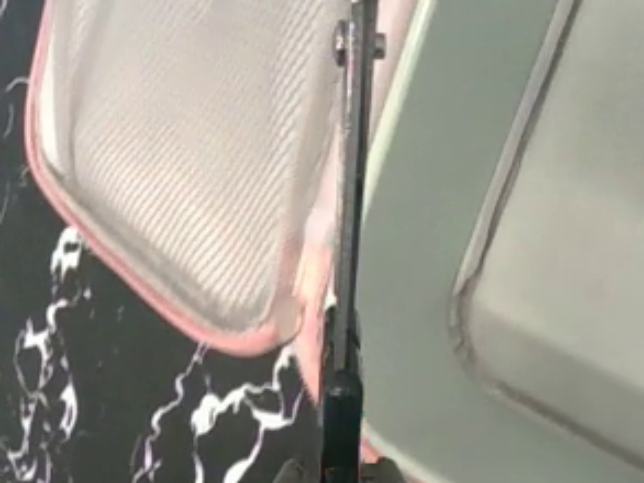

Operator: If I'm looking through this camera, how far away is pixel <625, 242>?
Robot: 11.1 in
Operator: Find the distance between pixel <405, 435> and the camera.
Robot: 10.1 in
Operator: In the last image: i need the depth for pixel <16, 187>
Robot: 18.3 in
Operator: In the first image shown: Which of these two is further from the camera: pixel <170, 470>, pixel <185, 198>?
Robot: Pixel <170, 470>
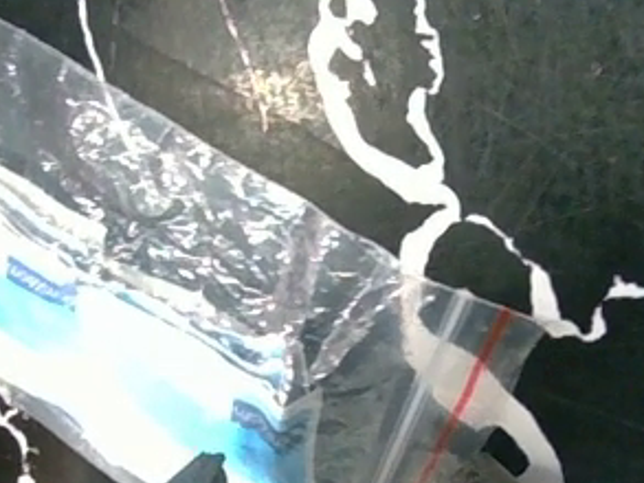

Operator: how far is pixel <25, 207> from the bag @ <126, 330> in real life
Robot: 1.1 in
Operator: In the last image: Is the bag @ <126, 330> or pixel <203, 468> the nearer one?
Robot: Pixel <203, 468>
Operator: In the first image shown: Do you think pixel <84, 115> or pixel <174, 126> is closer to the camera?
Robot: Pixel <174, 126>
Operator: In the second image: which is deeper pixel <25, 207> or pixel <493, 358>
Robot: Pixel <25, 207>
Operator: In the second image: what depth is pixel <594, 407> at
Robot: 5.2 in
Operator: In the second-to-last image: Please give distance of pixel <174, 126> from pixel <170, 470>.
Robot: 6.5 in
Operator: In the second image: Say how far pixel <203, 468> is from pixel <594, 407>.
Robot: 2.2 in
